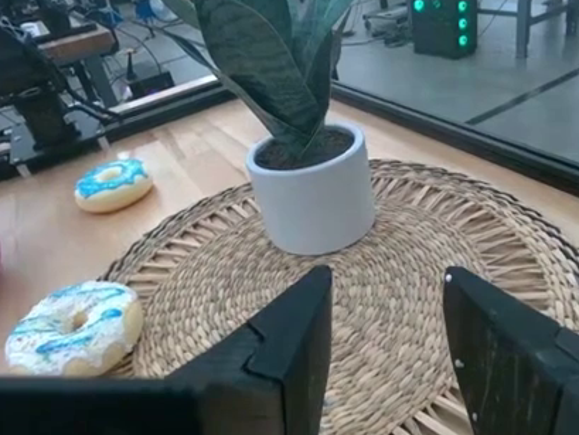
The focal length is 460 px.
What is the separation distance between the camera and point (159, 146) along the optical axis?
66.8 cm

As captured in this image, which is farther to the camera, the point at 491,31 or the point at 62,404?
the point at 491,31

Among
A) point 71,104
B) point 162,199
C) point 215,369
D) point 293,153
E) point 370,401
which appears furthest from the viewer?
point 71,104

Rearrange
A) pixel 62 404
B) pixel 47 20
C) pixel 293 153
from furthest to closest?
1. pixel 47 20
2. pixel 293 153
3. pixel 62 404

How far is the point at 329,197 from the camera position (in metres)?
0.342

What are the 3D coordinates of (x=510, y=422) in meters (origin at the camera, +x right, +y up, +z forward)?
(0.035, -0.033, 0.068)

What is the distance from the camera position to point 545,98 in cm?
215.8

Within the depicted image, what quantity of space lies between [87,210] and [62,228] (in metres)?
0.031

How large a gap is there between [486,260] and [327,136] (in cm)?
15.5

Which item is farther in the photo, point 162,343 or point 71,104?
point 71,104

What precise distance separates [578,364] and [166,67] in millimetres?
3549

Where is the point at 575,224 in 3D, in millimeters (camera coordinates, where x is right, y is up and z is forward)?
(221, -5, 327)

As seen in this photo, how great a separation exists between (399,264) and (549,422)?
281 mm

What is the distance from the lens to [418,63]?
301.5 cm

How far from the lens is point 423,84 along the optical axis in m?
2.661

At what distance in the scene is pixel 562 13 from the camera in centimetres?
288.2

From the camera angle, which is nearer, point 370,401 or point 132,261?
point 370,401

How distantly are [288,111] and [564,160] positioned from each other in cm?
24.5

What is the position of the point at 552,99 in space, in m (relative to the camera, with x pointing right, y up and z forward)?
(1.321, 0.592, 2.139)

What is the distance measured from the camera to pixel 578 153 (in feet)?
5.553

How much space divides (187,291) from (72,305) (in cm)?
7.9

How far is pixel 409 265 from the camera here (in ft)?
1.084

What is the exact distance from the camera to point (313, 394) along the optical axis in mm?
82
